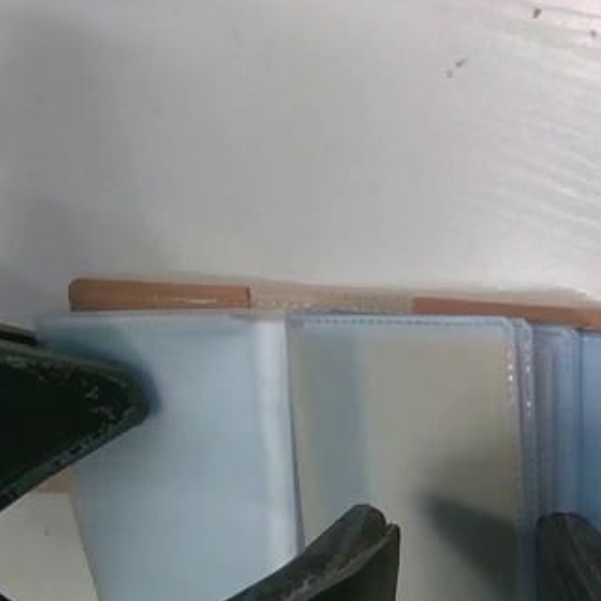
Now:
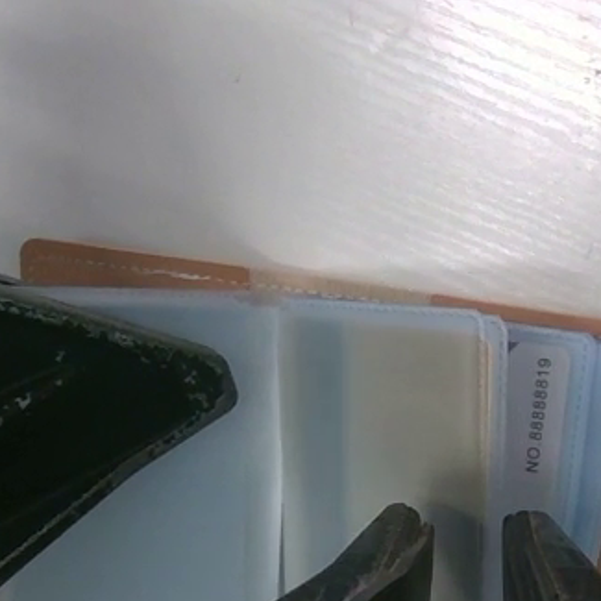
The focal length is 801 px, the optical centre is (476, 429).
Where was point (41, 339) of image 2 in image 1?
out of view
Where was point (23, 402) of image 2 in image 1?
out of view
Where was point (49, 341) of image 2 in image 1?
out of view
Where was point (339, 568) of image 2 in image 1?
on the gripper
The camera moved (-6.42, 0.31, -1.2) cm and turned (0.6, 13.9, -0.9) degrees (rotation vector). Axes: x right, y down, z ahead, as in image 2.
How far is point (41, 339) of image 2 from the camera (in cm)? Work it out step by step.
Match in image 1: out of view, so can't triangulate
Depth by eye ≈ 14.0 cm
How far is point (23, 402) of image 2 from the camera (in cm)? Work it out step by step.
Match in image 1: out of view, so can't triangulate
Depth by eye ≈ 13.8 cm
